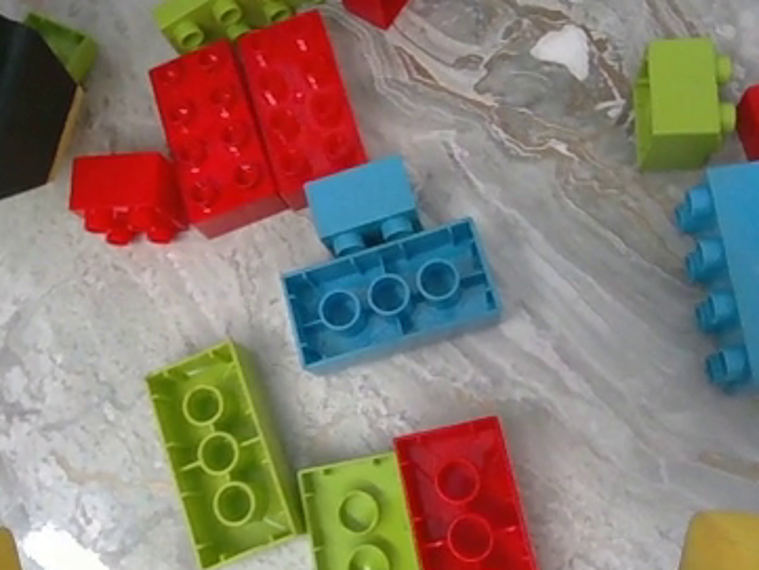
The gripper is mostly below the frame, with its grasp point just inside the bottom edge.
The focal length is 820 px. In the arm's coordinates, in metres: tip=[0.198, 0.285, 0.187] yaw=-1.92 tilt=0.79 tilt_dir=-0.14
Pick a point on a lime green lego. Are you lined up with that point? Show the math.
Lime green lego: at (366, 568)
Where the gripper would land, going straight down: (460, 537)
Gap right in the image: about -0.030 m
Gap up in the image: about -0.009 m
Image right, in the arm's axes = (cos(yaw), sin(yaw)) = (cos(-1.92), sin(-1.92)) = (-0.342, -0.940)
Image up, in the arm's axes = (-sin(yaw), cos(yaw)) = (0.940, -0.342)
Move = gap right * image right + gap up * image up = -0.030 * (-0.342, -0.940) + (-0.009) * (0.940, -0.342) = (0.002, 0.031) m
Goal = tip + move = (0.198, 0.285) + (0.002, 0.031) = (0.200, 0.316) m
Distance to move = sqrt(0.002^2 + 0.031^2) = 0.031 m
Lined up (within 0.02 m)? 0.031 >= 0.02, so no
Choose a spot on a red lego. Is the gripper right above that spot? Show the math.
Red lego: at (476, 539)
Where the gripper would land, going straight down: (460, 537)
Gap right in the image: about 0.004 m
Gap up in the image: about -0.001 m
Image right, in the arm's axes = (cos(yaw), sin(yaw)) = (cos(-1.92), sin(-1.92)) = (-0.342, -0.940)
Image up, in the arm's axes = (-sin(yaw), cos(yaw)) = (0.940, -0.342)
Move = gap right * image right + gap up * image up = 0.004 * (-0.342, -0.940) + (-0.001) * (0.940, -0.342) = (-0.002, -0.003) m
Goal = tip + move = (0.198, 0.285) + (-0.002, -0.003) = (0.196, 0.282) m
Distance to move = sqrt((-0.002)^2 + (-0.003)^2) = 0.004 m
Lined up (within 0.02 m)? 0.004 < 0.02, so yes
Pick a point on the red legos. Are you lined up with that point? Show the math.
Red legos: at (255, 123)
Where the gripper would land, going straight down: (460, 537)
Gap right in the image: about -0.063 m
Gap up in the image: about 0.137 m
Image right, in the arm's axes = (cos(yaw), sin(yaw)) = (cos(-1.92), sin(-1.92)) = (-0.342, -0.940)
Image up, in the arm's axes = (-sin(yaw), cos(yaw)) = (0.940, -0.342)
Move = gap right * image right + gap up * image up = -0.063 * (-0.342, -0.940) + 0.137 * (0.940, -0.342) = (0.150, 0.012) m
Goal = tip + move = (0.198, 0.285) + (0.150, 0.012) = (0.348, 0.297) m
Distance to move = sqrt(0.150^2 + 0.012^2) = 0.150 m
Lined up (within 0.02 m)? 0.150 >= 0.02, so no
